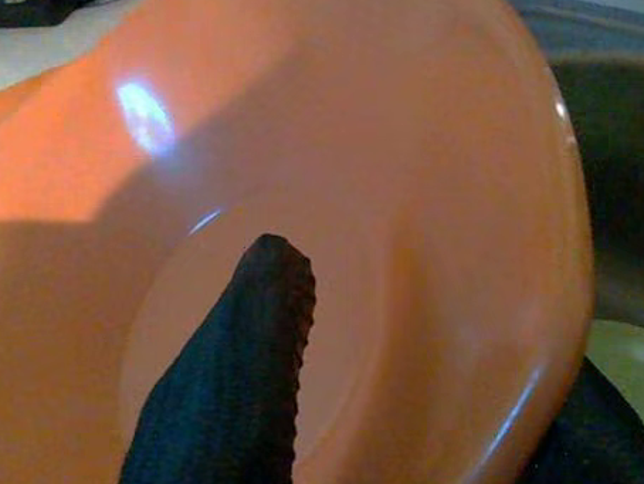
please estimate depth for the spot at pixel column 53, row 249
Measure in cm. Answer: It's roughly 18.6 cm from the lens.
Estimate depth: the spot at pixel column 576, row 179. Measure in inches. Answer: It's roughly 2.5 in from the lens.
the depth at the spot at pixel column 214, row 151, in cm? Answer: Roughly 18.4 cm from the viewpoint.
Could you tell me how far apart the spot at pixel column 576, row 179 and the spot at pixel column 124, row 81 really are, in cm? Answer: Estimated: 16.0 cm.
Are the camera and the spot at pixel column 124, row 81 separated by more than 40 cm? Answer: No.
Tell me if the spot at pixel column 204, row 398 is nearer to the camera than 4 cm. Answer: No.
